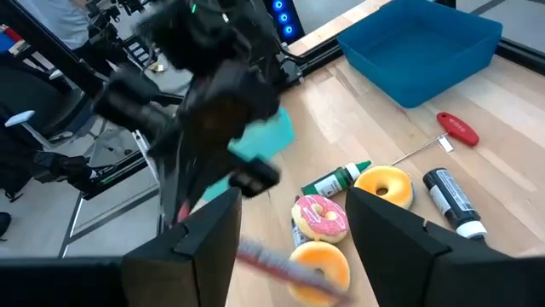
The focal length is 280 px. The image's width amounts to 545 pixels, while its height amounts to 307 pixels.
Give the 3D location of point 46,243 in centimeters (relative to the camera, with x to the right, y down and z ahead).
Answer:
(-188.9, 76.9, 229.9)

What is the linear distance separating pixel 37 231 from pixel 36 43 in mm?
2758

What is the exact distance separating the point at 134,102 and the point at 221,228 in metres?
0.199

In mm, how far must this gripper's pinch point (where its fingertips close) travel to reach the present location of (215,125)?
155

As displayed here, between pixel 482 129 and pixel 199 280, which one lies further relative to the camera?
pixel 482 129

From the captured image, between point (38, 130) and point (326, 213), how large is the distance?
2.764 m

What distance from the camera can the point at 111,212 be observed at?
85.22 inches

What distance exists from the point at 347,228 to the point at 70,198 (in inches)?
119.51

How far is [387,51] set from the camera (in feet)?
2.039

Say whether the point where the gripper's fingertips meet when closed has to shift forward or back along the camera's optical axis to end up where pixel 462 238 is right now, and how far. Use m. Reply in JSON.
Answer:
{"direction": "back", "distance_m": 0.044}

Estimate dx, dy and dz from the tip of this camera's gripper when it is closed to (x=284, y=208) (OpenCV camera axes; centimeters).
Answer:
(1.3, 8.1, 37.7)

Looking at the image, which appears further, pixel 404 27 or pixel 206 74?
pixel 404 27

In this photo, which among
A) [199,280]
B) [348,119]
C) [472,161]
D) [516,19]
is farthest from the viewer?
[516,19]

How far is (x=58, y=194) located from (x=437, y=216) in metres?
3.391

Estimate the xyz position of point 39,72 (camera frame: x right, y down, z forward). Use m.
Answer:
(-2.090, -0.709, 2.470)

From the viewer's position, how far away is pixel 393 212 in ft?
0.261

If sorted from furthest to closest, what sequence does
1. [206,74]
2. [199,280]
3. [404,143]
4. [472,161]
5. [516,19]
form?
[516,19] → [404,143] → [472,161] → [206,74] → [199,280]

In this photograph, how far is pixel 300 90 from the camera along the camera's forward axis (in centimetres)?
68.1

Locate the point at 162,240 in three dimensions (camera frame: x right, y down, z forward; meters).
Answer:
(-0.026, 0.021, 0.065)

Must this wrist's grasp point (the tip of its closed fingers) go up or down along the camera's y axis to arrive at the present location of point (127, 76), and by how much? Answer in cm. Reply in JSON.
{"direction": "up", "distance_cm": 7.9}

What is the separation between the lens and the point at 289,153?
0.563 m

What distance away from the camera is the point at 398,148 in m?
0.461

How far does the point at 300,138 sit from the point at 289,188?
0.122 meters

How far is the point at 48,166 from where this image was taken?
691mm

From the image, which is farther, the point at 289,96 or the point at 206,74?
the point at 289,96

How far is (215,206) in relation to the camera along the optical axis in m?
0.086

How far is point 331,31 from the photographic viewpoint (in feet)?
2.564
